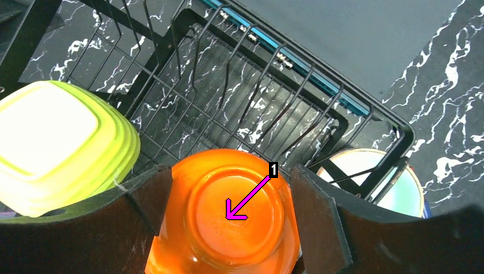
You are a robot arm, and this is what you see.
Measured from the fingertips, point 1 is 29mm away.
